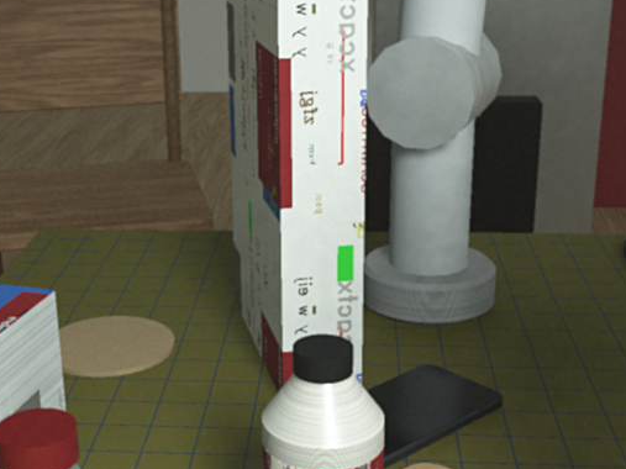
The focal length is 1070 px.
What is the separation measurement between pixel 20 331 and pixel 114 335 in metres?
0.248

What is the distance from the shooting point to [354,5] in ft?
2.154

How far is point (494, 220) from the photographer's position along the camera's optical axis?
7.606ft

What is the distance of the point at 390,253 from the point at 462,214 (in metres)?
0.069

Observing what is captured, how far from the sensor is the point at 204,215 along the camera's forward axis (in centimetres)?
183.9

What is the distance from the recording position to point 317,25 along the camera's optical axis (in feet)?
2.148

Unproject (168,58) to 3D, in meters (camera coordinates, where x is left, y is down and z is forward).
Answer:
(0.284, -0.346, 2.095)

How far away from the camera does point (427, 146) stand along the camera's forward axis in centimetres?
82.0

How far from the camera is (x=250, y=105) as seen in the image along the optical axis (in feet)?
2.507

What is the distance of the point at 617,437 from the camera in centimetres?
69.8

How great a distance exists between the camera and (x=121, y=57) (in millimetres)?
2086

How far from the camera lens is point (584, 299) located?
2.997 feet

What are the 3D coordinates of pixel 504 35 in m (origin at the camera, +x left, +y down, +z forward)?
(-0.483, -0.505, 2.764)

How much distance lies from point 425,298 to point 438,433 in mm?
180

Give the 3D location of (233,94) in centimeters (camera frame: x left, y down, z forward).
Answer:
(6.1, -10.8, 82.7)

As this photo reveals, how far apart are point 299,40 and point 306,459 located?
26.7 centimetres
